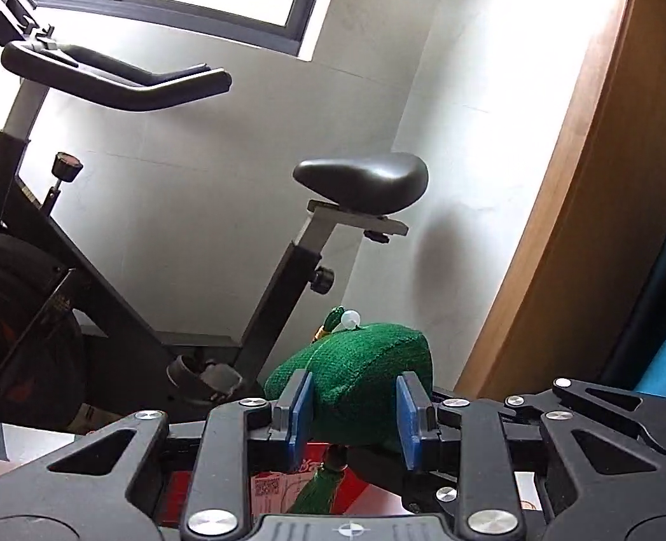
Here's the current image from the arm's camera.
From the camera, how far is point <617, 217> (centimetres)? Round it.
65 centimetres.
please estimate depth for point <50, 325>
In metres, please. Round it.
0.73 metres.
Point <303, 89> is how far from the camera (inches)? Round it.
40 inches.
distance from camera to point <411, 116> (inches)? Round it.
42 inches.
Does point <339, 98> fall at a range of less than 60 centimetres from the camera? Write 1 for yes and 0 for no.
0
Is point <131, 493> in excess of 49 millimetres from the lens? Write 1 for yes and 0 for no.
1
